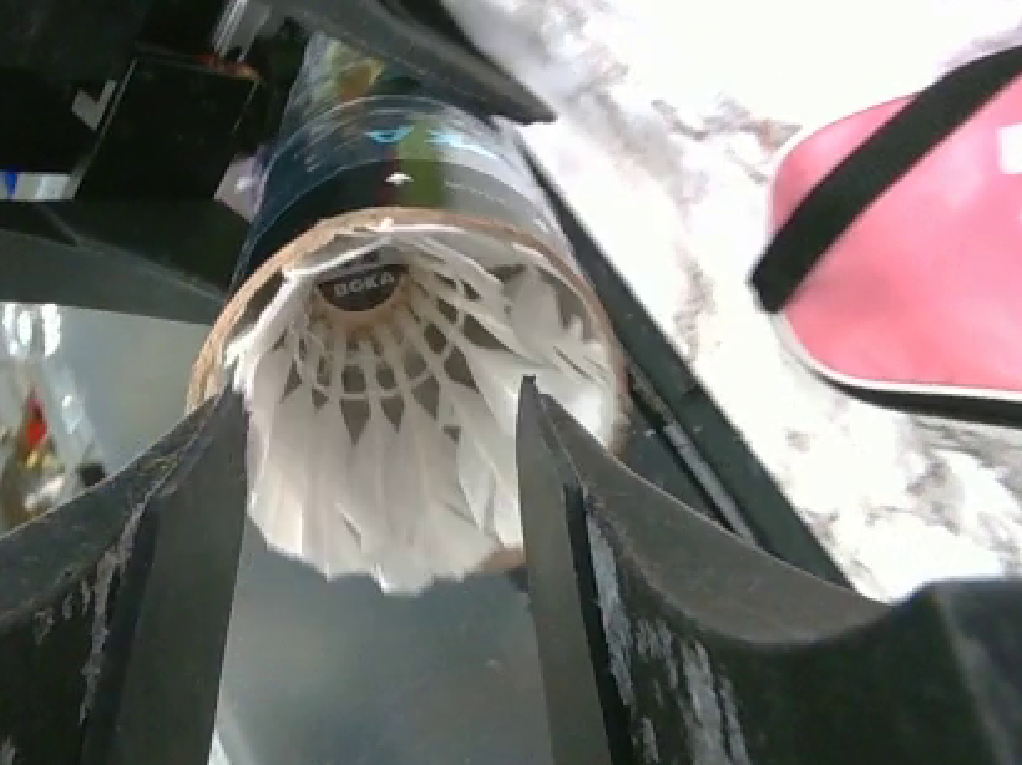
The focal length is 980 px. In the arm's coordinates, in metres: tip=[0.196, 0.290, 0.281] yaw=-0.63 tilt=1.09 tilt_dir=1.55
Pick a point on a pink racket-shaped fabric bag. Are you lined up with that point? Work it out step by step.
Pink racket-shaped fabric bag: pixel (988, 255)
Where the gripper would land if it went straight down: (514, 384)
Offset right in the image ≈ 0.008 m
Offset up in the image ≈ 0.016 m
Image right, in the arm's axes = (cos(yaw), sin(yaw)) = (cos(-0.63), sin(-0.63)) = (0.808, -0.589)
Image up, in the arm's axes = (-sin(yaw), cos(yaw)) = (0.589, 0.808)
Move = offset right · image right + offset up · image up = 0.008 · (0.808, -0.589) + 0.016 · (0.589, 0.808) = (0.016, 0.008) m
Goal = tip + move = (0.196, 0.290) + (0.016, 0.008) = (0.212, 0.298) m
Distance to move = √(0.016² + 0.008²) = 0.018 m
Lined up (within 0.02 m)? 0.018 < 0.02, so yes
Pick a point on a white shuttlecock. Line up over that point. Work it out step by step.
White shuttlecock: pixel (390, 355)
Where the gripper would land if it went straight down: (514, 384)
Offset right in the image ≈ -0.027 m
Offset up in the image ≈ 0.003 m
Image right, in the arm's axes = (cos(yaw), sin(yaw)) = (cos(-0.63), sin(-0.63)) = (0.808, -0.589)
Image up, in the arm's axes = (-sin(yaw), cos(yaw)) = (0.589, 0.808)
Move = offset right · image right + offset up · image up = -0.027 · (0.808, -0.589) + 0.003 · (0.589, 0.808) = (-0.020, 0.018) m
Goal = tip + move = (0.196, 0.290) + (-0.020, 0.018) = (0.176, 0.308) m
Distance to move = √((-0.020)² + 0.018²) = 0.027 m
Lined up to begin with (within 0.02 m)? 0.027 ≥ 0.02, so no
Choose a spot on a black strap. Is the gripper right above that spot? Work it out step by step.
Black strap: pixel (958, 93)
Where the gripper would land if it went straight down: (514, 384)
Offset right in the image ≈ -0.003 m
Offset up in the image ≈ 0.067 m
Image right, in the arm's axes = (cos(yaw), sin(yaw)) = (cos(-0.63), sin(-0.63)) = (0.808, -0.589)
Image up, in the arm's axes = (-sin(yaw), cos(yaw)) = (0.589, 0.808)
Move = offset right · image right + offset up · image up = -0.003 · (0.808, -0.589) + 0.067 · (0.589, 0.808) = (0.037, 0.056) m
Goal = tip + move = (0.196, 0.290) + (0.037, 0.056) = (0.233, 0.346) m
Distance to move = √(0.037² + 0.056²) = 0.067 m
Lined up (within 0.02 m)? 0.067 ≥ 0.02, so no
